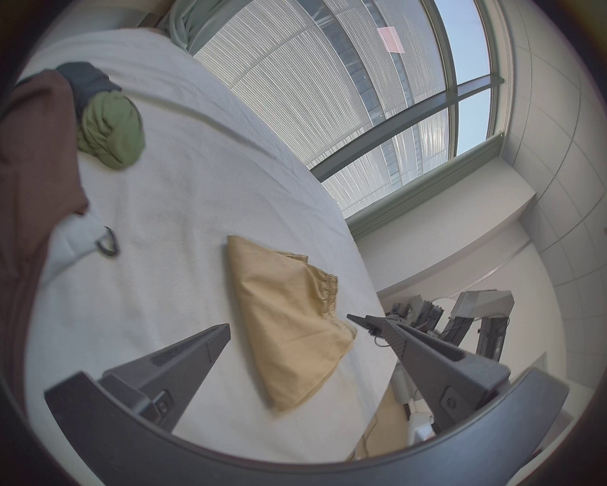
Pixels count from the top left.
How far from the camera would you say the spot at (360, 117) is? Use a full sentence. The image puts the spot at (360, 117) at a depth of 1.08 metres.
the spot at (435, 289) vs the spot at (419, 268), which is further away
Use a full sentence. Seen from the camera, of the spot at (435, 289) and the spot at (419, 268) the further one is the spot at (435, 289).
Give the depth of the spot at (395, 184) relative to the camera. Use a full sentence. From the viewpoint of this photo, the spot at (395, 184) is 1.66 metres away.
Find the distance between the spot at (160, 205) and the camera. Use a full sentence. From the lens, the spot at (160, 205) is about 0.17 metres away.
Which is the far one, the spot at (160, 263) or the spot at (419, 264)? Use a full sentence. Of the spot at (160, 263) and the spot at (419, 264), the more remote from the camera is the spot at (419, 264).
